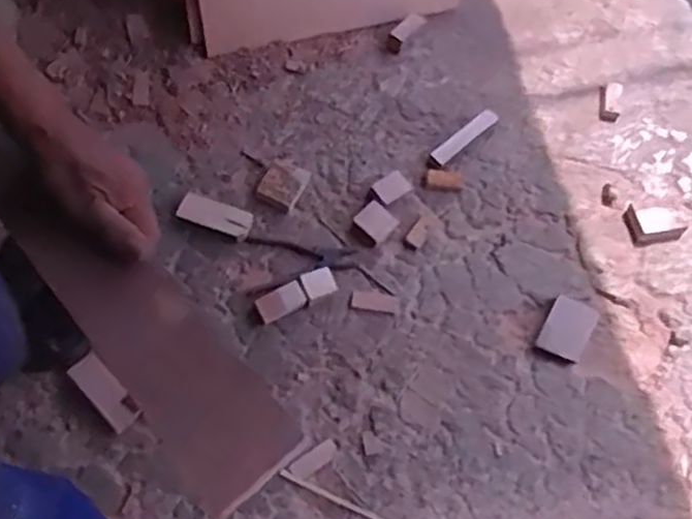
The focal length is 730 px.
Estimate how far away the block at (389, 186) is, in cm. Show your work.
Opposite edges: (374, 198), (405, 178)
True size ≈ 6.6 cm
Size in pixels = √((405 − 374)² + (198 − 178)²) = 37 px
Depth = focal length × true size ÷ size in pixels = 730 × 6.6 ÷ 37 = 130.2 cm
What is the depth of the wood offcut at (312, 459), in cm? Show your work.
Opposite edges: (293, 475), (336, 444)
True size ≈ 8.1 cm
Size in pixels = √((336 − 293)² + (475 − 444)²) = 53 px
Depth = focal length × true size ÷ size in pixels = 730 × 8.1 ÷ 53 = 111.6 cm
